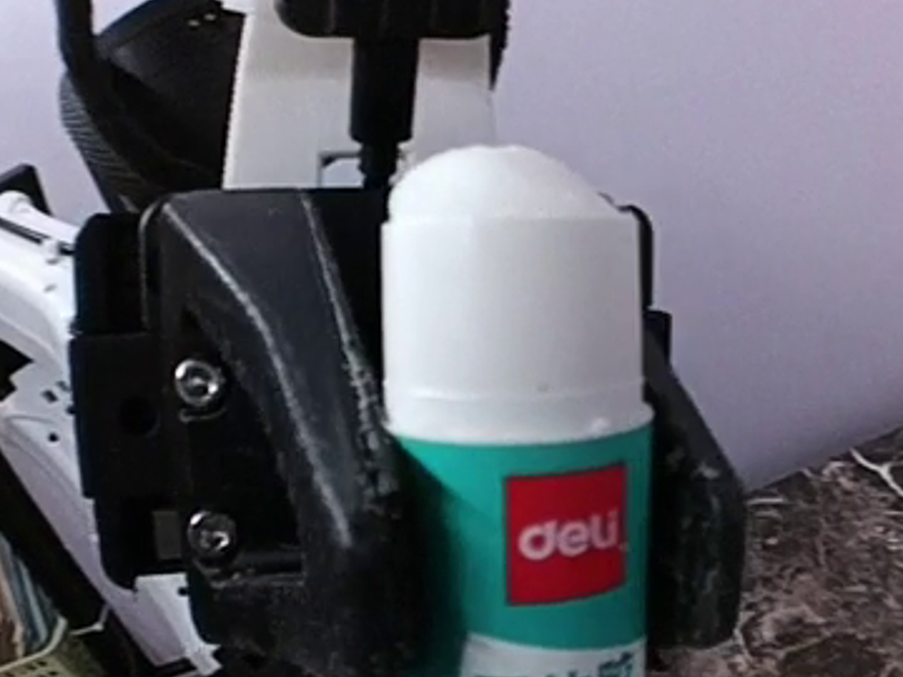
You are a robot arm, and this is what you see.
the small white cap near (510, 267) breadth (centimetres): 2.0
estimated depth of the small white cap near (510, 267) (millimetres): 61
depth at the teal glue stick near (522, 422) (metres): 0.062
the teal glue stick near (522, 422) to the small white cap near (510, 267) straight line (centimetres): 1.1
